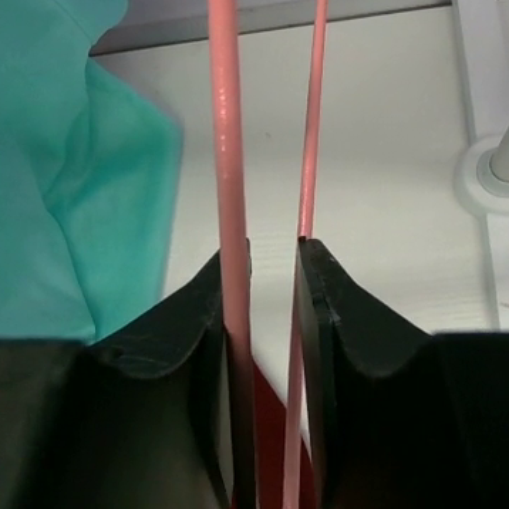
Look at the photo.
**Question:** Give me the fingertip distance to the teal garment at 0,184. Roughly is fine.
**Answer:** 29 centimeters.

